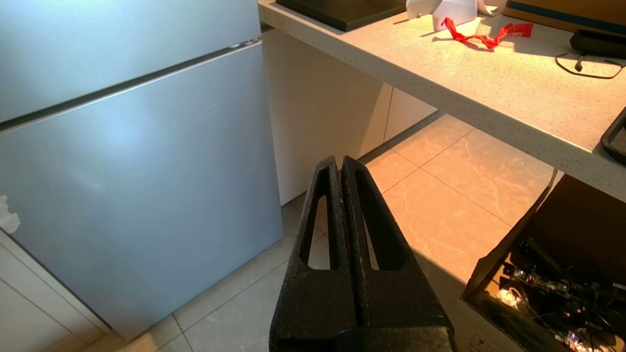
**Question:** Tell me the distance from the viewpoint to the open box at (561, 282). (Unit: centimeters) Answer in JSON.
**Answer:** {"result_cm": 105.8}

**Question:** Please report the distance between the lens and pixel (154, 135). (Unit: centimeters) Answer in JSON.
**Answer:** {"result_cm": 71.9}

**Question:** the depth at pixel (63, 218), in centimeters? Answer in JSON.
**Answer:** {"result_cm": 68.3}

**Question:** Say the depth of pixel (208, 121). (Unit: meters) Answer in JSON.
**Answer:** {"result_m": 0.789}

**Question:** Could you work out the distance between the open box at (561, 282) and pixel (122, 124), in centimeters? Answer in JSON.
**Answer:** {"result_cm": 129.9}

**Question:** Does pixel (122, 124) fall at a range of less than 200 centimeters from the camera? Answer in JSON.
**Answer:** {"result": true}

